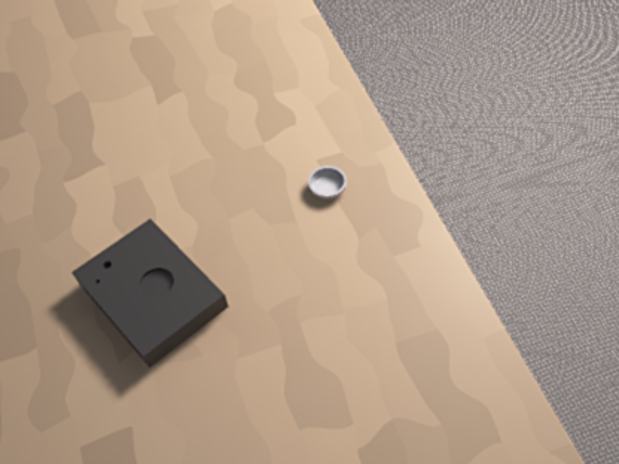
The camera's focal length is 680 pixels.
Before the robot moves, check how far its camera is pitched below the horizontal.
55°
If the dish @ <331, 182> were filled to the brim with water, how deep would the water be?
0.5 in
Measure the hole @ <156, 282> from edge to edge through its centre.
1.7 in
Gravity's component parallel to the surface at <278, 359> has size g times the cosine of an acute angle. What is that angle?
90°
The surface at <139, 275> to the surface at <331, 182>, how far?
11.3 in
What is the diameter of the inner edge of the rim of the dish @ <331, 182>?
1.8 in
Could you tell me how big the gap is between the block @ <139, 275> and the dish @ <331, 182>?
7.4 in
